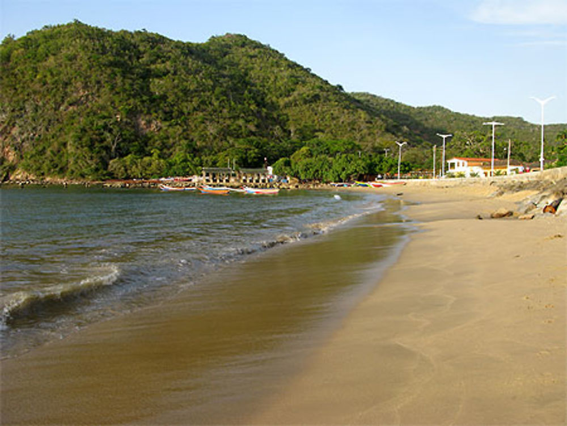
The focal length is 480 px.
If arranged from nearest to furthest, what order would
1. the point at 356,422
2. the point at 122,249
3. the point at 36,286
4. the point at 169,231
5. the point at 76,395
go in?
1. the point at 356,422
2. the point at 76,395
3. the point at 36,286
4. the point at 122,249
5. the point at 169,231

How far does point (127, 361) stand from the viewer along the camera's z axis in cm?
563

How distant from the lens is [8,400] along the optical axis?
15.0ft

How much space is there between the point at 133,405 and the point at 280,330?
2.67 metres

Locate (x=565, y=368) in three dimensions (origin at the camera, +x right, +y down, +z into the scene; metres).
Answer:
(2.65, 1.46, 4.50)

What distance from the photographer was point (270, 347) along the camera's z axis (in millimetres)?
5969

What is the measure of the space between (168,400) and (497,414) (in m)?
2.88

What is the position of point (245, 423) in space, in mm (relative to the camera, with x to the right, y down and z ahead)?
(-316, 1761, 3994)

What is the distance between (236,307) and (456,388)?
185 inches

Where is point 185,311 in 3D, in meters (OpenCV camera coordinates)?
(-1.68, 1.68, 8.12)

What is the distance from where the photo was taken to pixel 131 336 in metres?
6.75

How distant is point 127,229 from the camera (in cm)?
2392

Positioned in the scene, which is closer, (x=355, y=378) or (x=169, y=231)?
(x=355, y=378)

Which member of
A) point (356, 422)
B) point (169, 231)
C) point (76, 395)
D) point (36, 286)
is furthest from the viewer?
point (169, 231)

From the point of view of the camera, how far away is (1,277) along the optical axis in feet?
38.3

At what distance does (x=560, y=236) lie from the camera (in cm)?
1241

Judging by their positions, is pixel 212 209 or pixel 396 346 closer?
pixel 396 346

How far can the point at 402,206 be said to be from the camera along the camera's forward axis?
3991 cm

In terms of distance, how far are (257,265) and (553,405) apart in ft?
31.1

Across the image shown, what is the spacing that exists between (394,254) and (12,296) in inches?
374

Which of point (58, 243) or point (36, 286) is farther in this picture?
point (58, 243)

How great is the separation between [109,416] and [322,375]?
206 cm

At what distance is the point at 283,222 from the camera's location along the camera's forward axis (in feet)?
88.9
